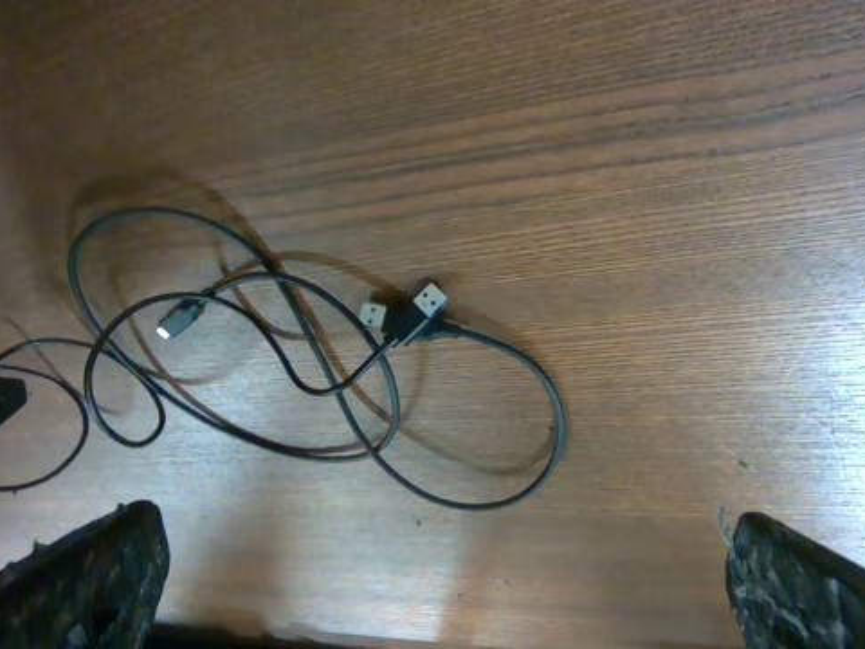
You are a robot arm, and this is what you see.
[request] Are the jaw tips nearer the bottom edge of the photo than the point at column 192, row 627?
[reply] No.
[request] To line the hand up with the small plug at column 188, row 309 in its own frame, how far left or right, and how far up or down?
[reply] To center the small plug at column 188, row 309 on the tool axis, the gripper moves 146 mm left and 55 mm down.
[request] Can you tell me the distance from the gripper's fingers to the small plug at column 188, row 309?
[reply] Straight-line range from the fingertips to the small plug at column 188, row 309: 270 mm.
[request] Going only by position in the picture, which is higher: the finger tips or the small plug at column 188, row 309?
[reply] The small plug at column 188, row 309 is higher in the picture.
